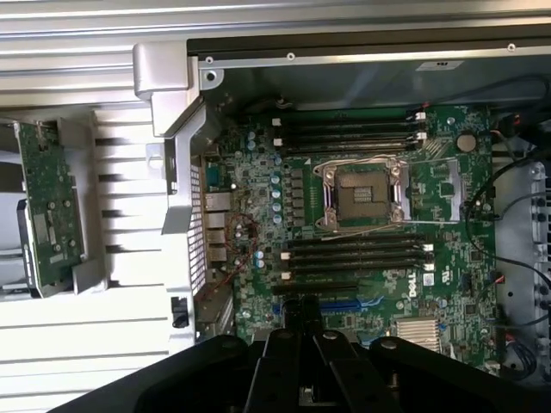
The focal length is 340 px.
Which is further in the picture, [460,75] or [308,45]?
[460,75]

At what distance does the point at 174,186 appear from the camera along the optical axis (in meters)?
0.224

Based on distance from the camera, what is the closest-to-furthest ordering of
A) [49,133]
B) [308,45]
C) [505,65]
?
[308,45] < [505,65] < [49,133]

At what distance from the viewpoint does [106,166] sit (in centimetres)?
37.4

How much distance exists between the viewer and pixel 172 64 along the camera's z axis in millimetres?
206

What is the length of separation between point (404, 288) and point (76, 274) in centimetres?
33.7

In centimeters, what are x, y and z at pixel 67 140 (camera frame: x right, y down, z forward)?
(-21.0, -7.0, 34.0)

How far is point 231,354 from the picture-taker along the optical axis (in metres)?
0.095

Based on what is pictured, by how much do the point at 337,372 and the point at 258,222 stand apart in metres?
0.277

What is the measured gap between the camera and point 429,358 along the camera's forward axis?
93mm

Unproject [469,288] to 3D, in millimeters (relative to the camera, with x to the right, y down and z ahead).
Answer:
(209, 84, 360)

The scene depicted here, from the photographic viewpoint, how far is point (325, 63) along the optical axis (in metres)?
0.207

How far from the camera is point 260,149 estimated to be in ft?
1.163

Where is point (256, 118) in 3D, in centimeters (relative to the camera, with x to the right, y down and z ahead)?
(-1.9, -9.6, 35.5)

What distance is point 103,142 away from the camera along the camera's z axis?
37.3 centimetres

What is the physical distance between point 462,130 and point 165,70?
0.305 meters

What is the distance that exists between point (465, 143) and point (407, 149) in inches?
2.43

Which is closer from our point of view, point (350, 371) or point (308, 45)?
point (350, 371)

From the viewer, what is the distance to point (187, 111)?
0.698 ft

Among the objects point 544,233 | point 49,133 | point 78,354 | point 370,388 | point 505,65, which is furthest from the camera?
point 78,354

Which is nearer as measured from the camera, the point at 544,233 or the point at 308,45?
the point at 308,45

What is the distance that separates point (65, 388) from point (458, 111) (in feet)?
1.738

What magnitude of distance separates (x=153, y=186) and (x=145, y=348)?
0.599 ft
